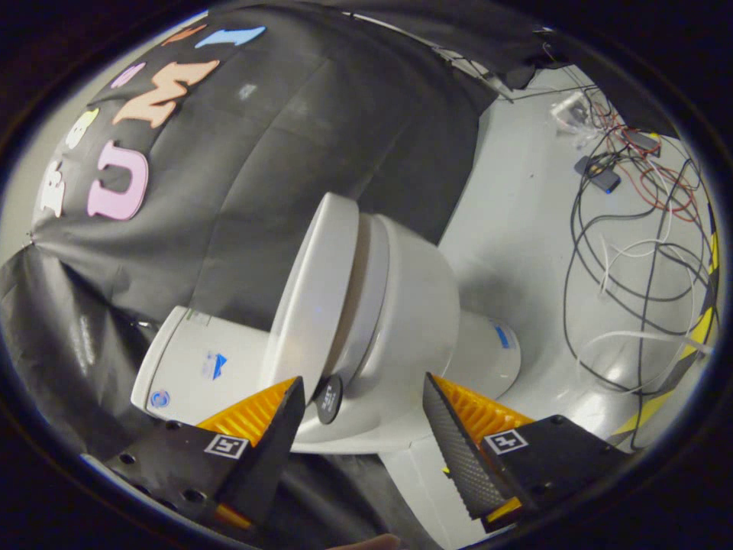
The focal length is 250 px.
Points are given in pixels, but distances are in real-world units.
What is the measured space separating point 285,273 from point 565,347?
74.2cm

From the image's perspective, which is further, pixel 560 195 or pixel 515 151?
pixel 515 151

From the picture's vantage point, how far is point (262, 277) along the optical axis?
0.73m

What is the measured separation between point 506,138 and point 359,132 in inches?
19.18

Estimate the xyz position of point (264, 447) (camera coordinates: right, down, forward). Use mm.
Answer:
(-41, 78, 70)

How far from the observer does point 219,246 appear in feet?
2.16

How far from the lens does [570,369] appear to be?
283mm

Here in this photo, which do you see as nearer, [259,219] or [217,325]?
[217,325]

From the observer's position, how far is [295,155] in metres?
0.60

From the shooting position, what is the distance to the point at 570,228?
0.37 metres

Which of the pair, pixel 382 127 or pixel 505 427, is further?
pixel 382 127

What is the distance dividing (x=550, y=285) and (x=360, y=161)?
0.60 meters

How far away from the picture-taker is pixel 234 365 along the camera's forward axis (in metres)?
0.43

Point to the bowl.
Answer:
[407,321]

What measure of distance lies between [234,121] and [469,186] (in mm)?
770

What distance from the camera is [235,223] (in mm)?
642

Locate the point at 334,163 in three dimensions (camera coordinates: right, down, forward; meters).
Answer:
(-0.088, -0.356, 0.632)

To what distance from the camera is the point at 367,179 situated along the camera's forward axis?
0.67 meters
